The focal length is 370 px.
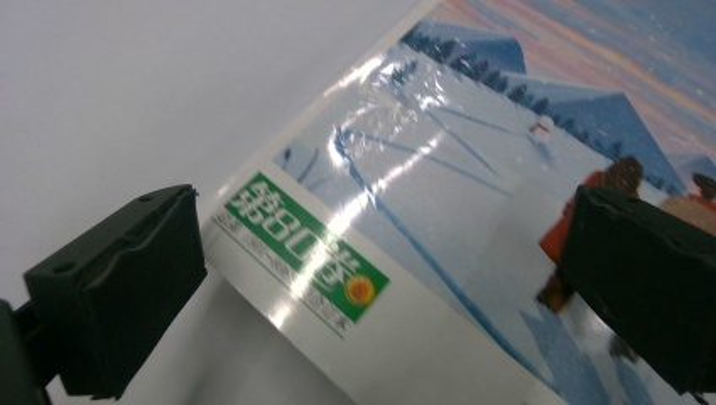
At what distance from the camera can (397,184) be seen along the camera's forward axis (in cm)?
10.3

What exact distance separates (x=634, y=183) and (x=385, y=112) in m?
0.07

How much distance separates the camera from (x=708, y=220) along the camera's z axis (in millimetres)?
101

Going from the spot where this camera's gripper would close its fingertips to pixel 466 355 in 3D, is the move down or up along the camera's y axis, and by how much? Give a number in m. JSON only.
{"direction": "down", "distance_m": 0.027}

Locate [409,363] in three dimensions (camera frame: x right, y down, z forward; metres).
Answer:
(0.011, 0.034, 0.076)

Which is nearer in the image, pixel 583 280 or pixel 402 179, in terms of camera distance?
pixel 583 280

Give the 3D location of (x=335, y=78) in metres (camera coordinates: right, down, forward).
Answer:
(-0.008, -0.047, 0.138)

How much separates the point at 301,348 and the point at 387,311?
0.070 feet

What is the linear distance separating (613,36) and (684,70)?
0.03m

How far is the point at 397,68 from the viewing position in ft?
0.39

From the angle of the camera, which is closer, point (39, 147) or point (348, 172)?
point (348, 172)

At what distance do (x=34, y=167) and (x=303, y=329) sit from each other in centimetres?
11.3

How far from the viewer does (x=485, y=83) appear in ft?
0.38

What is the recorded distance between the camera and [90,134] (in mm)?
129

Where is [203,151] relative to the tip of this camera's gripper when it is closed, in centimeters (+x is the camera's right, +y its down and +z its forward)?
(-6.3, -2.5, 1.3)

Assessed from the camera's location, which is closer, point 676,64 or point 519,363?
point 519,363

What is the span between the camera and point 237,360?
10.3 cm

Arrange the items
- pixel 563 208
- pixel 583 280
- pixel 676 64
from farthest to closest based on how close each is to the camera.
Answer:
pixel 676 64 → pixel 563 208 → pixel 583 280

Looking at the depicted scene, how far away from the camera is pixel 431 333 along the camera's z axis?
78mm

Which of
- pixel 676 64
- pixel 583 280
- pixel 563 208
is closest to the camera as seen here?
pixel 583 280

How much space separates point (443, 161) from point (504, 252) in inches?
1.19

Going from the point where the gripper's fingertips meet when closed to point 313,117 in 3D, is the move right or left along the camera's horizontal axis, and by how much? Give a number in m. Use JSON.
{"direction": "left", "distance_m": 0.023}

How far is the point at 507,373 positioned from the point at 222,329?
0.254ft

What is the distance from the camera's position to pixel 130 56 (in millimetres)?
142

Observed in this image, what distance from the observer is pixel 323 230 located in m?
0.10

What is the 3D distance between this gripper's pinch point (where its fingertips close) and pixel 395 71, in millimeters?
49

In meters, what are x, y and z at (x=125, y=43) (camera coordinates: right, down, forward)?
(-0.092, -0.063, 0.144)
